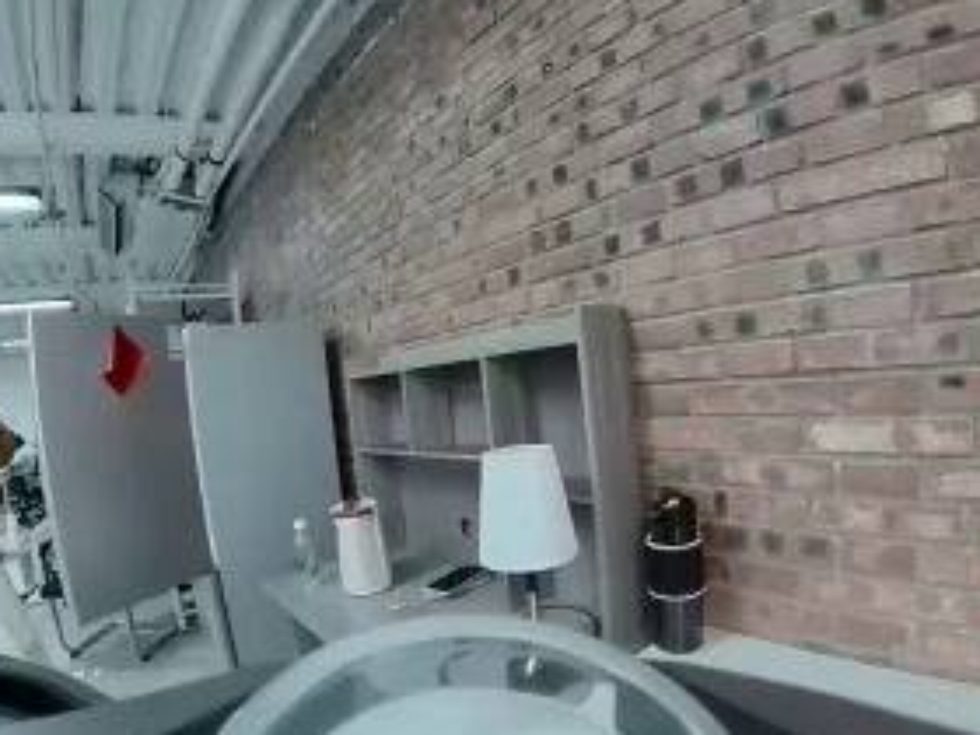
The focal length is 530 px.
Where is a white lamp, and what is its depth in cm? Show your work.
Position in the image: (526, 530)
Edge pixels: (481, 532), (572, 532)
Size in pixels = 572 − 481 = 91 px
Actual size ≈ 13.8 cm
Depth = focal length × actual size ÷ size in pixels = 530 × 13.8 ÷ 91 = 80.4 cm
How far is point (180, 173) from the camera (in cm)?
251.3
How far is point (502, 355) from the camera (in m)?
1.010
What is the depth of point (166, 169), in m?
2.566
